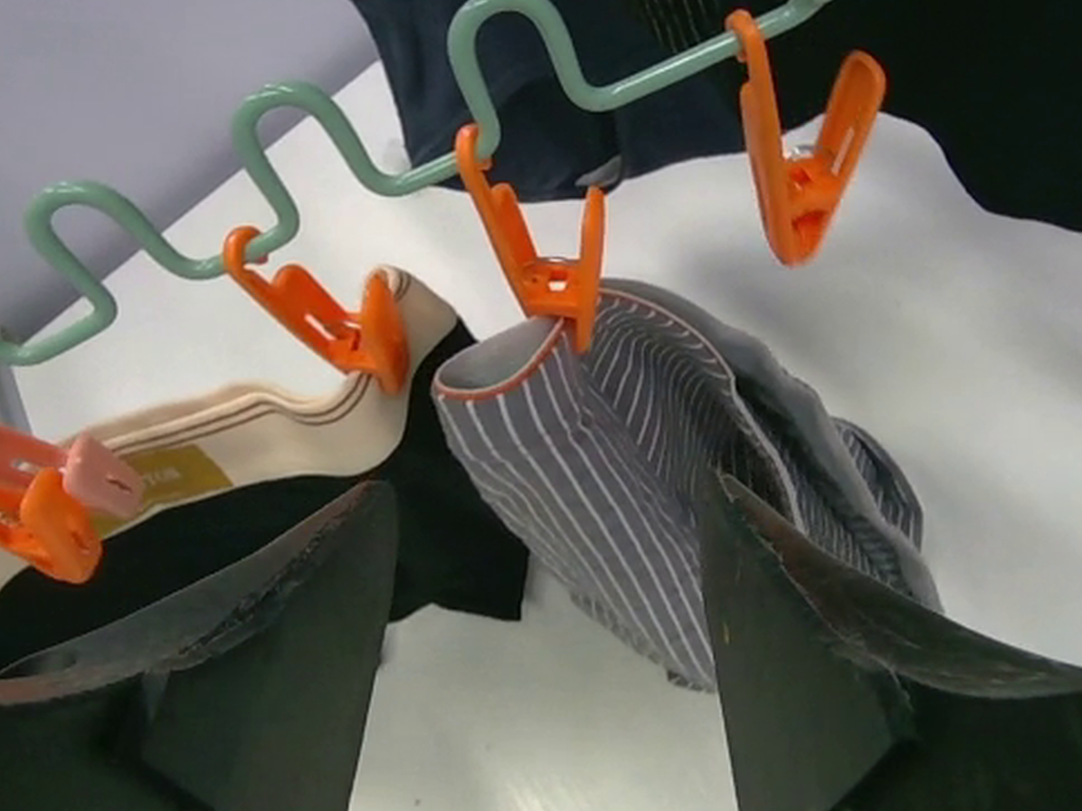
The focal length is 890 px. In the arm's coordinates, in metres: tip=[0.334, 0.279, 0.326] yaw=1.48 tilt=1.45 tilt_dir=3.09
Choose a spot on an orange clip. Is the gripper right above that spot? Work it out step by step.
Orange clip: at (799, 188)
Spot straight below the gripper: (771, 772)
Offset right in the image: about 0.051 m
Offset up in the image: about 0.090 m
Image right, in the arm's axes = (cos(yaw), sin(yaw)) = (cos(1.48), sin(1.48)) = (0.091, 0.996)
Image up, in the arm's axes = (-sin(yaw), cos(yaw)) = (-0.996, 0.091)
Move = offset right * image right + offset up * image up = 0.051 * (0.091, 0.996) + 0.090 * (-0.996, 0.091) = (-0.085, 0.059) m
Target = tip + move = (0.334, 0.279) + (-0.085, 0.059) = (0.249, 0.338) m
Length of the move = sqrt((-0.085)^2 + 0.059^2) = 0.103 m
Lined up (within 0.02 m)? 0.103 >= 0.02, so no
